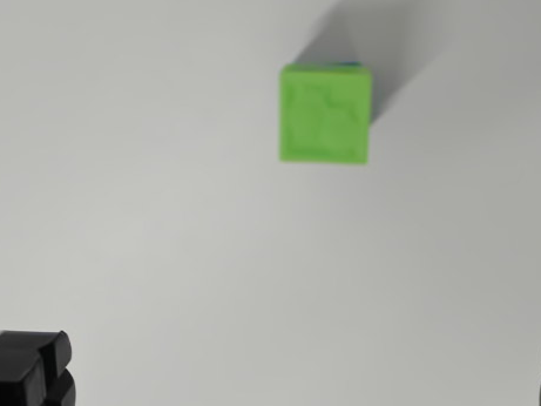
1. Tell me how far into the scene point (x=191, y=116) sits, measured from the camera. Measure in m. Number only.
0.464
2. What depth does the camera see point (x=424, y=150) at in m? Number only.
0.456
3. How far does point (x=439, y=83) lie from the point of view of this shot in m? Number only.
0.439
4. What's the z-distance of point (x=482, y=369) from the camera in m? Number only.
0.509
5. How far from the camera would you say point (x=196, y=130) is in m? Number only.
0.467
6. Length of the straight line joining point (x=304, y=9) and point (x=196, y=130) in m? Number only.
0.123
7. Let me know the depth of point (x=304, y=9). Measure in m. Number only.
0.432
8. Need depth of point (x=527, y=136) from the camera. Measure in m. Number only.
0.445
